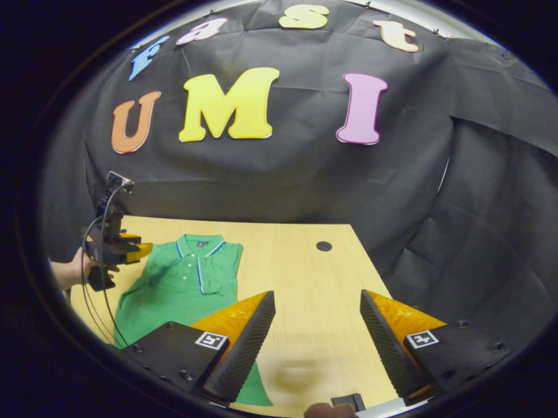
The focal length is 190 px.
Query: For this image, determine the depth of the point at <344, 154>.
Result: 0.58 m
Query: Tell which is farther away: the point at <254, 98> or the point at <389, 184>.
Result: the point at <389, 184>
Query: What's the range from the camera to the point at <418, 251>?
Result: 0.69 m
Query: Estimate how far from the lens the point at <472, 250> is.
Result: 0.41 m
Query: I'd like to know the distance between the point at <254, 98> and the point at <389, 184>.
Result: 0.61 m
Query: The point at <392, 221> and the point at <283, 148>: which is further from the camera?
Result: the point at <392, 221>
